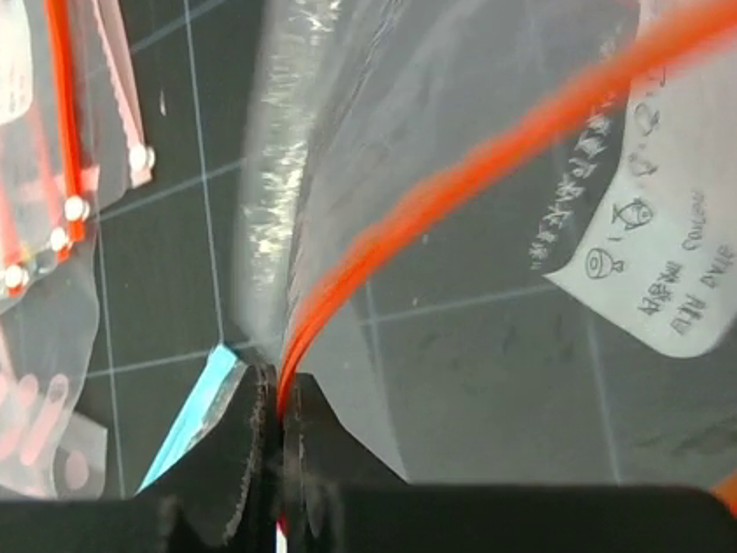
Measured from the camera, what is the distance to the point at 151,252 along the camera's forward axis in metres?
0.438

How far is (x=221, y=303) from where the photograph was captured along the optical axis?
0.406m

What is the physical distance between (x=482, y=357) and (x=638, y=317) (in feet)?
0.225

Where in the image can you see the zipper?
(559,114)

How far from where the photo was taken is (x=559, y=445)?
0.304 metres

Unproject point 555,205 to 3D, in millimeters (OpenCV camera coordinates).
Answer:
(82, -31, 316)

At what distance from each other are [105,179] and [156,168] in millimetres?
49

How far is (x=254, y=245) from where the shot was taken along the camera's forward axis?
39.9 cm

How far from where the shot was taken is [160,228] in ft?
1.431

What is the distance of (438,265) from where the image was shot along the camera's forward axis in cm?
33.8

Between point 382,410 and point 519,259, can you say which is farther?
point 382,410

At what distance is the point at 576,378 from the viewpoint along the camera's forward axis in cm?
30.3

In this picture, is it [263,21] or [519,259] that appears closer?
[519,259]

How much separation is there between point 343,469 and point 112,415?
405mm

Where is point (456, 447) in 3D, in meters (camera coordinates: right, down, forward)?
(0.041, 0.081, 0.327)

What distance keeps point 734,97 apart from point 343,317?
199 mm

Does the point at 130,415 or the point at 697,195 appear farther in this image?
the point at 130,415

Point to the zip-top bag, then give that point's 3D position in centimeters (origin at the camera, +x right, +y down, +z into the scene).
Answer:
[471, 35], at (4.8, -11.4, 33.5)

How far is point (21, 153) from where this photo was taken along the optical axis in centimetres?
50.6
